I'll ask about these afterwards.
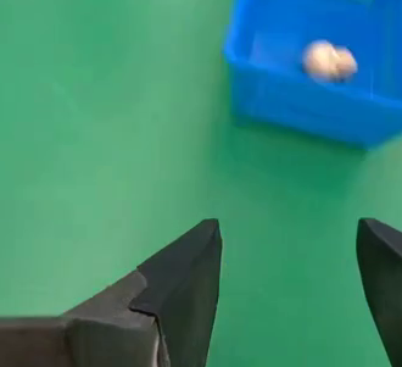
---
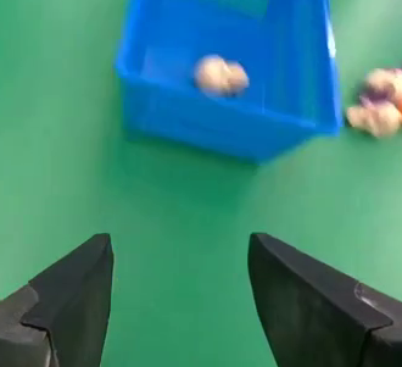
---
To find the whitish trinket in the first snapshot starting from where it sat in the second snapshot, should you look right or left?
right
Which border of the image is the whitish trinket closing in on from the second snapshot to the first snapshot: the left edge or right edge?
right edge
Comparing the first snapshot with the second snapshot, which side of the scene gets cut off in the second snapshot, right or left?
left
